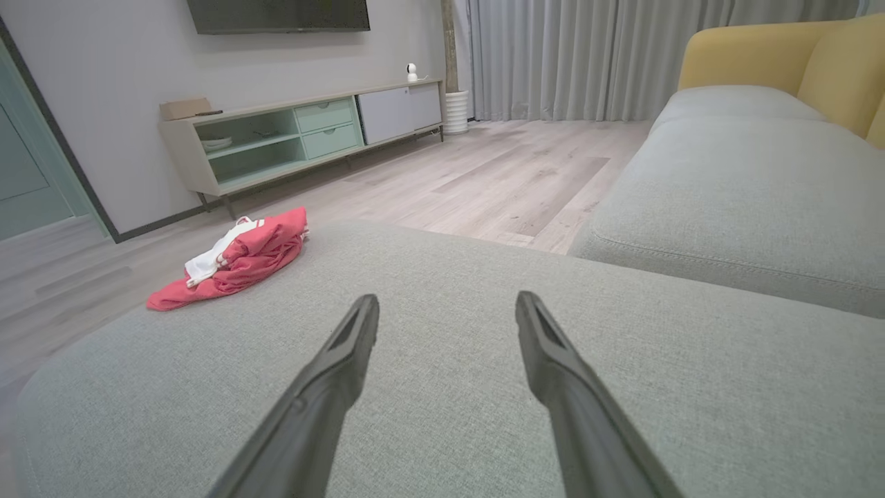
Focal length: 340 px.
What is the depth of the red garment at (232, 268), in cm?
40.0
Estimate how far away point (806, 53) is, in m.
1.67
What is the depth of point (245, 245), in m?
0.41
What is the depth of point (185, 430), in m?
0.25
